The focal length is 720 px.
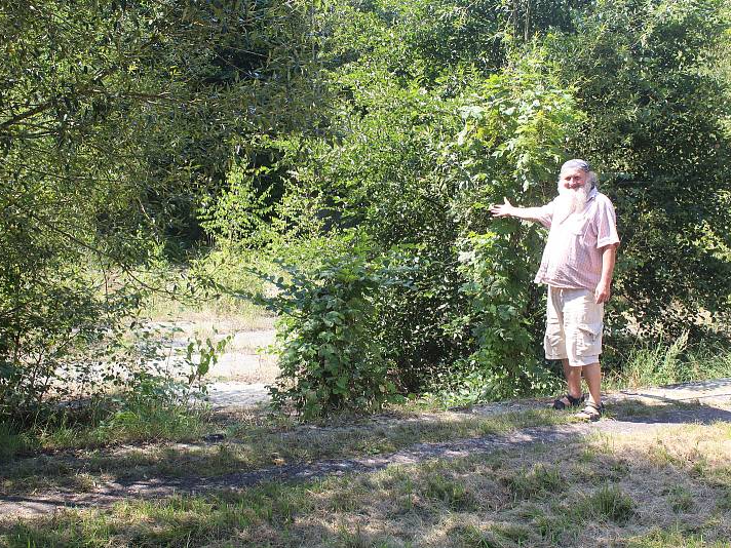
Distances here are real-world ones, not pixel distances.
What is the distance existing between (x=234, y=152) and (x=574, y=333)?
290 centimetres

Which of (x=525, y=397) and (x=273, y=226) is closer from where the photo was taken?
(x=525, y=397)

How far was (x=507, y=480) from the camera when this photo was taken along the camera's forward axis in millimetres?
4115

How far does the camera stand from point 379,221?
8.67 m

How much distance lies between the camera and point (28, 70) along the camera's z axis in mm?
4371

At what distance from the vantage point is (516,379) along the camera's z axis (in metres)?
7.22

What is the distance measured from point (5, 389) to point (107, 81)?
2.48m

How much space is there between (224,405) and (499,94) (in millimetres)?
4260

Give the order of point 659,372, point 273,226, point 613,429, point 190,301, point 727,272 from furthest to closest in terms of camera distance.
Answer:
point 273,226 > point 727,272 > point 659,372 > point 190,301 > point 613,429

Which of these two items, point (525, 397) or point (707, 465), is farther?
point (525, 397)

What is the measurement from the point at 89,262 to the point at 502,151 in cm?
401

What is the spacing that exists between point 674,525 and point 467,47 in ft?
40.9

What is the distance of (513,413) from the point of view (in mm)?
5706

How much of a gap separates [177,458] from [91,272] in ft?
6.91

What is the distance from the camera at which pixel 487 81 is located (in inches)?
298

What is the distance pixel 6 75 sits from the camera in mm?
4462

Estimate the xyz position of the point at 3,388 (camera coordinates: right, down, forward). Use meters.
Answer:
(-2.77, 0.88, 5.50)

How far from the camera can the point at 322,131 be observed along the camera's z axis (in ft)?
18.1

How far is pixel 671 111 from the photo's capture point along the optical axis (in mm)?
8793

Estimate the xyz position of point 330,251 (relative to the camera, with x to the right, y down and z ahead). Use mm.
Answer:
(-423, -263, 8619)

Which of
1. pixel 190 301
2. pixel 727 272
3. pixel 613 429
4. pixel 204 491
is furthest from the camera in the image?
pixel 727 272

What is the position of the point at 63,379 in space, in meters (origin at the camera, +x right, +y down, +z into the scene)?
(-2.52, 0.88, 6.00)
